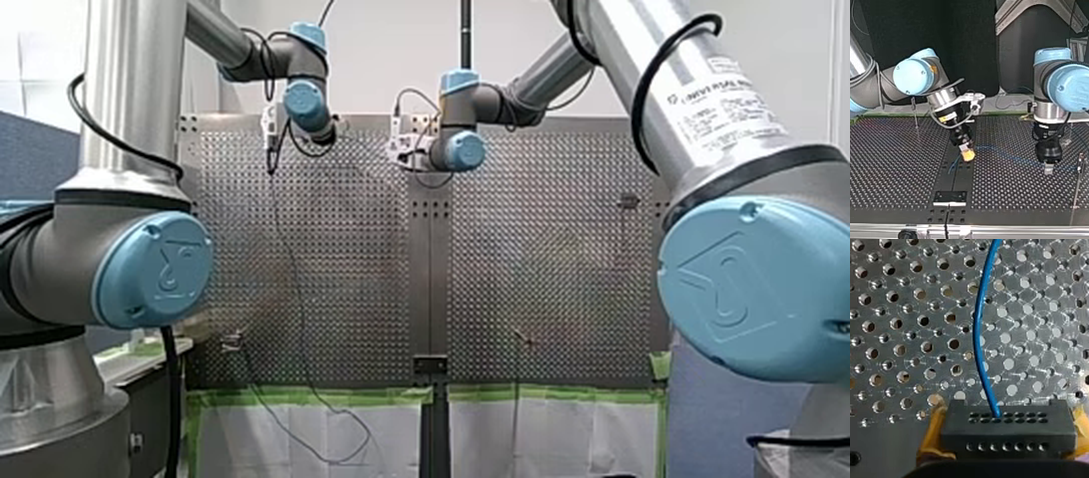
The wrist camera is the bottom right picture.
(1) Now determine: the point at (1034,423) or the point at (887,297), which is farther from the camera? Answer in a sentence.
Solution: That would be the point at (887,297).
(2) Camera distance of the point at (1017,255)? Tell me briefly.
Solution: Looks like 11.0 inches.
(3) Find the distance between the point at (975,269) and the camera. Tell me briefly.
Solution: Around 11.0 inches.
